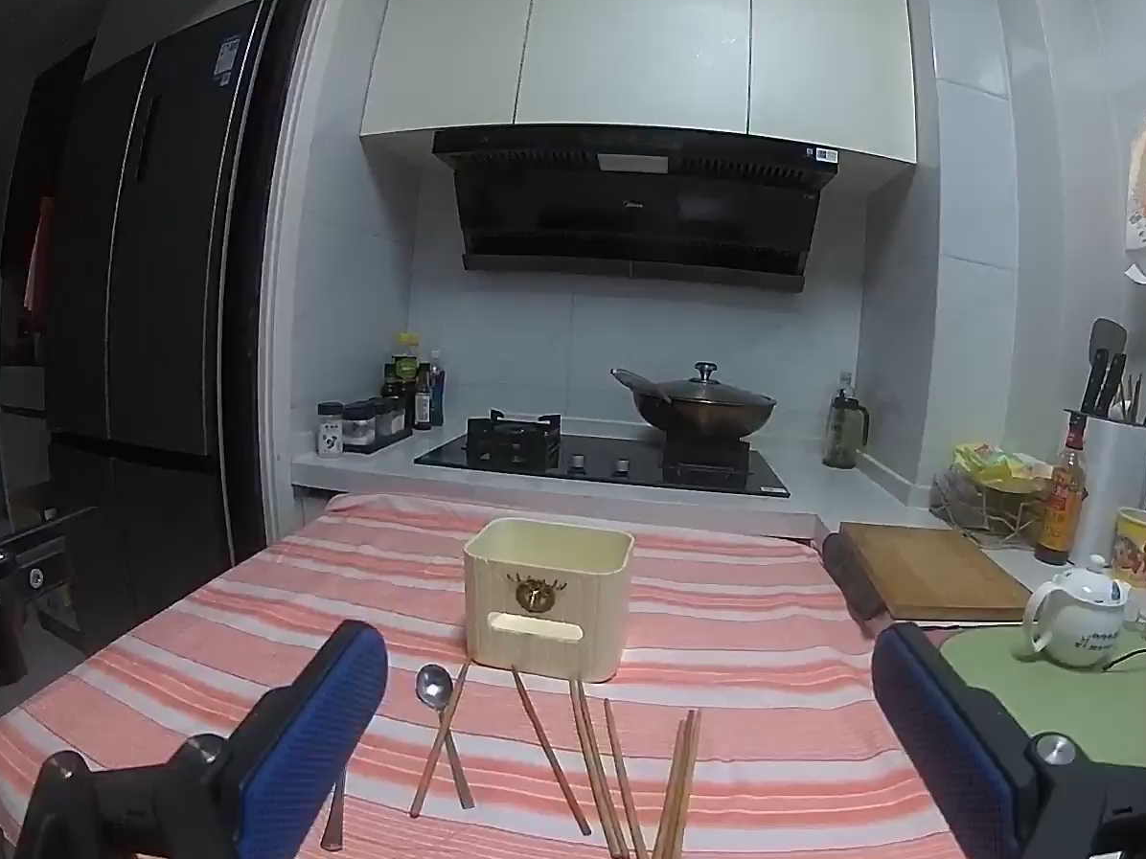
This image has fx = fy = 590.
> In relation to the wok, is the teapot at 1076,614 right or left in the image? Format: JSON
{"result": "right"}
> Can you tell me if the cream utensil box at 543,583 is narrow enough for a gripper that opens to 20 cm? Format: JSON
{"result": true}
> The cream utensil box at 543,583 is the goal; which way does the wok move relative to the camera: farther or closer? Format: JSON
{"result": "closer"}
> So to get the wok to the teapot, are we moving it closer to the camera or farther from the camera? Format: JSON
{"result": "closer"}
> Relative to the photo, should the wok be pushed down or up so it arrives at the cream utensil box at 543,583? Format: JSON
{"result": "down"}
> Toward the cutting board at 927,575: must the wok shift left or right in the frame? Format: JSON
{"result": "right"}
